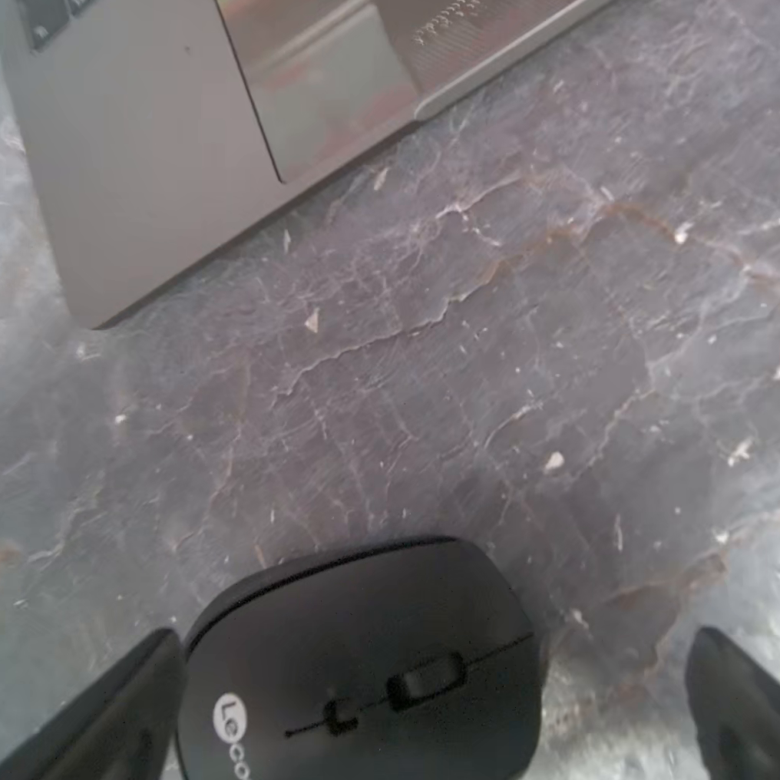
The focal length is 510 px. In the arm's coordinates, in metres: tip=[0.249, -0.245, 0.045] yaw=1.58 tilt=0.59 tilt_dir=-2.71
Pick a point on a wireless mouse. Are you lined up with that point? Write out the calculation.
Wireless mouse: pixel (364, 695)
Spot straight below the gripper: (453, 620)
Offset right in the picture: about -0.019 m
Offset up in the picture: about -0.014 m
Picture right, in the arm's axes = (cos(yaw), sin(yaw)) = (cos(1.58), sin(1.58)) = (-0.009, 1.000)
Picture up, in the arm's axes = (-sin(yaw), cos(yaw)) = (-1.000, -0.009)
Move = offset right * picture right + offset up * picture up = -0.019 * (-0.009, 1.000) + (-0.014) * (-1.000, -0.009) = (0.014, -0.019) m
Goal = tip + move = (0.249, -0.245) + (0.014, -0.019) = (0.263, -0.264) m
Distance to move = sqrt(0.014^2 + (-0.019)^2) = 0.024 m
Lined up (within 0.02 m)? 0.024 >= 0.02, so no
